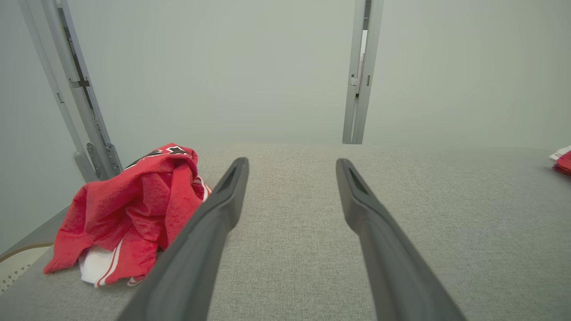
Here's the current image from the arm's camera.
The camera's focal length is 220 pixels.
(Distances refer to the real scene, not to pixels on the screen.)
Q: Estimate the distance that separates pixel column 155, row 20 and pixel column 275, row 154.
A: 64.8 cm
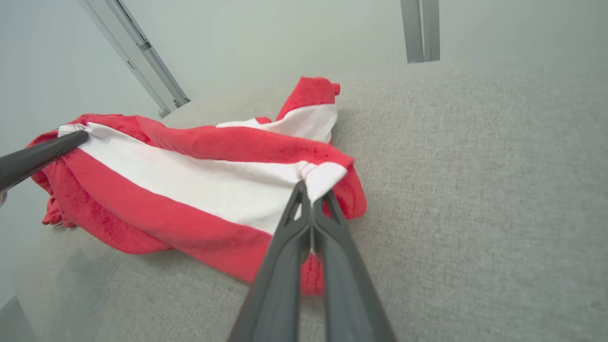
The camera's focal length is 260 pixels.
Q: Estimate the distance that separates pixel column 176, row 136 and pixel column 43, row 274.
A: 30.8 cm
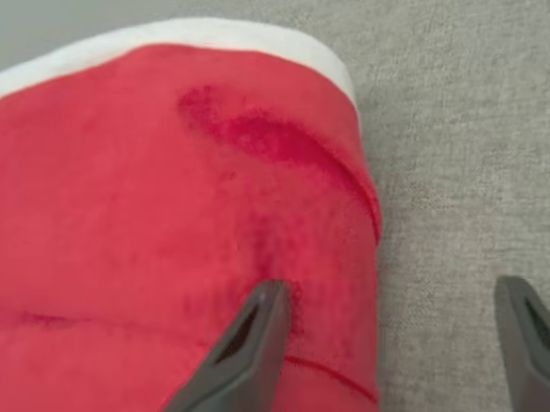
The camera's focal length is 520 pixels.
Q: Estimate the distance that separates pixel column 181, row 178 and pixel column 180, row 297.
A: 2.7 cm
